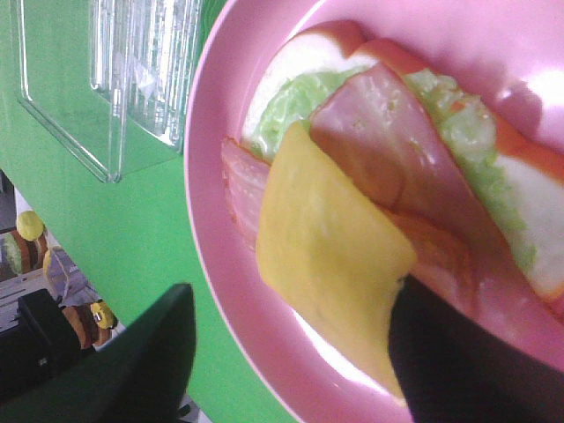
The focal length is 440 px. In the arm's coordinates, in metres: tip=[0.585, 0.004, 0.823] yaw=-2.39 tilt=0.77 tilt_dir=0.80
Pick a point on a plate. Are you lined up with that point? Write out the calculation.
Plate: at (500, 48)
Spot straight below the gripper: (337, 273)
Error right in the picture ≈ 0.018 m
Error up in the picture ≈ 0.066 m
Picture right, in the arm's axes = (cos(yaw), sin(yaw)) = (cos(-2.39), sin(-2.39)) = (-0.731, -0.683)
Picture up, in the arm's axes = (-sin(yaw), cos(yaw)) = (0.683, -0.731)
Move = error right · picture right + error up · picture up = 0.018 · (-0.731, -0.683) + 0.066 · (0.683, -0.731) = (0.032, -0.061) m
Target = tip + move = (0.585, 0.004) + (0.032, -0.061) = (0.617, -0.057) m
Length of the move = √(0.032² + (-0.061)²) = 0.069 m
Lined up (within 0.02 m)? 0.069 ≥ 0.02, so no
